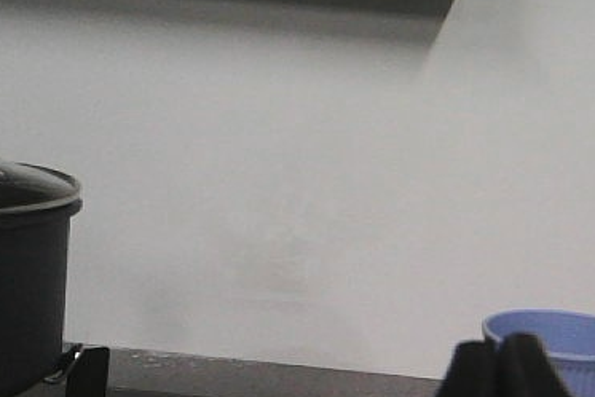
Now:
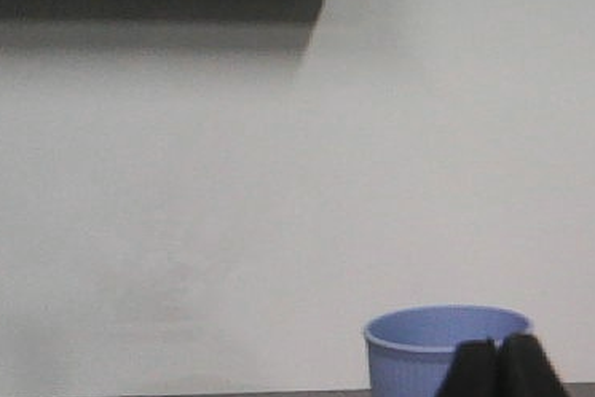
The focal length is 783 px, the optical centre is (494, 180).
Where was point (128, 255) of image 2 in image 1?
[253, 226]
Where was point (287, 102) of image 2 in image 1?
[415, 94]
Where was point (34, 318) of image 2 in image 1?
[162, 275]
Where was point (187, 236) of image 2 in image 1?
[308, 214]
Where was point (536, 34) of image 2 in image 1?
out of view
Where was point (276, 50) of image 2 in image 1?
[410, 42]
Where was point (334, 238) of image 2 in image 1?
[446, 230]
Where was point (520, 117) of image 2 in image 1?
out of view
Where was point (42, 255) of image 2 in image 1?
[175, 217]
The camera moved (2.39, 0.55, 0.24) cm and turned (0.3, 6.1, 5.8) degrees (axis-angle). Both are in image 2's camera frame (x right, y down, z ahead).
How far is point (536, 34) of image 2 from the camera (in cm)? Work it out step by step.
Match in image 1: out of view, so can't triangulate
Estimated depth ≈ 58.4 cm
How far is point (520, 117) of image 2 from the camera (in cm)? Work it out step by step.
Match in image 1: out of view, so can't triangulate
Estimated depth ≈ 59.0 cm
